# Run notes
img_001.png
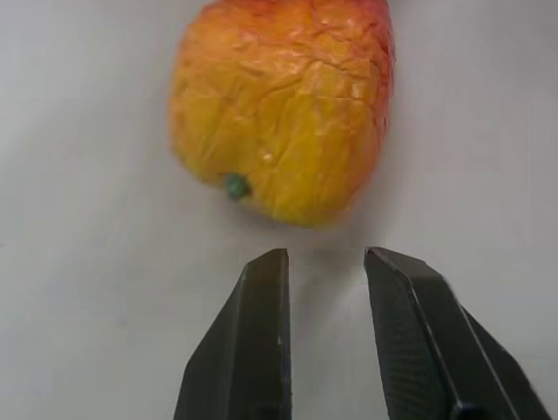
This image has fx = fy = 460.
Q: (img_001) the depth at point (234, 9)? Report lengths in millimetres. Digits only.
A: 103
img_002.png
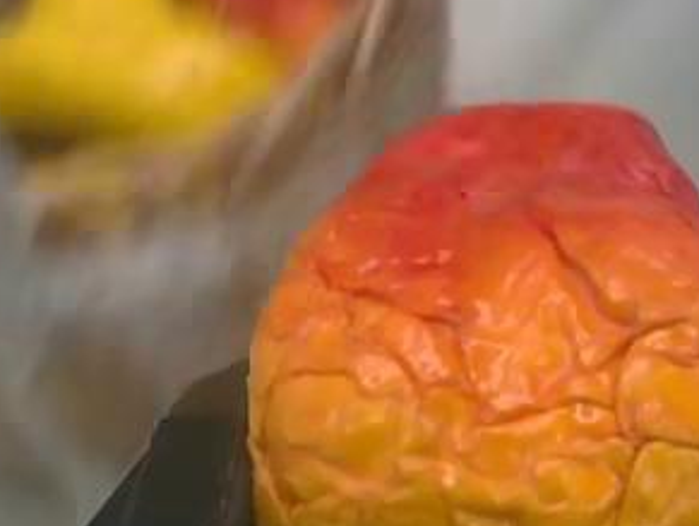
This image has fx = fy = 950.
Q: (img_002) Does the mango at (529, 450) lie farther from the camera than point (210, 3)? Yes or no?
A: No
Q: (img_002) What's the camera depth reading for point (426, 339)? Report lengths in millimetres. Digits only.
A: 68
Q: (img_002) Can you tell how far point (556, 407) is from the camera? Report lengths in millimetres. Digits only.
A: 64
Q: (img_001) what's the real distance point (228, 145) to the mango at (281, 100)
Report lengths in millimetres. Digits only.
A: 15
